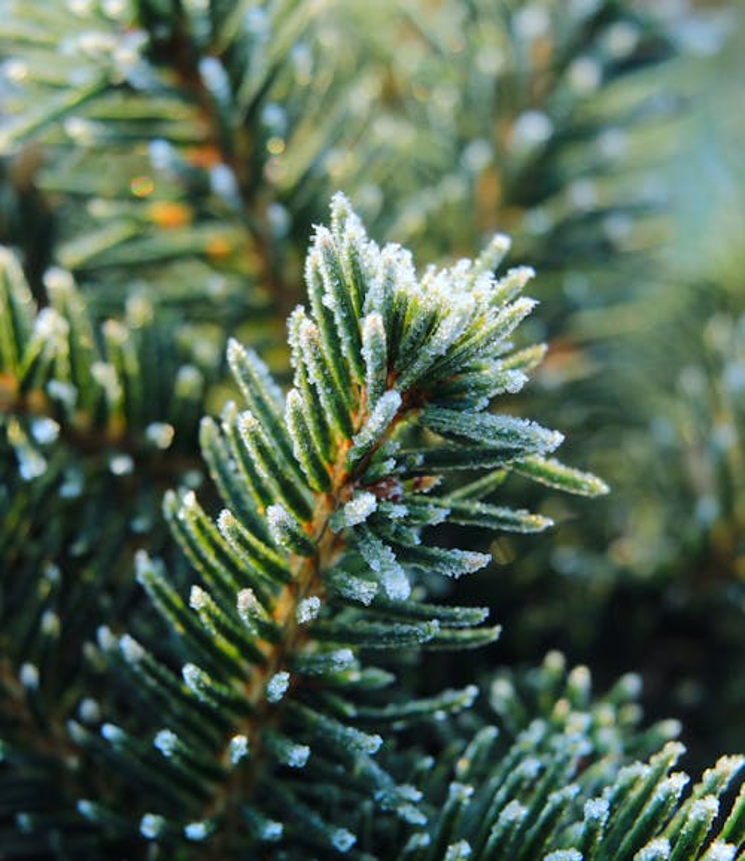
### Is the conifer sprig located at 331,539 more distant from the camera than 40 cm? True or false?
false

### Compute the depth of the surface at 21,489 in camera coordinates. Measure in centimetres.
19.5 cm

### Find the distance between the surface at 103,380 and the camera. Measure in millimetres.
201 mm

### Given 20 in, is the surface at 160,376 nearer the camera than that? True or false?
true

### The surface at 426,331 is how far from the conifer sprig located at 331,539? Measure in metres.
0.026 m

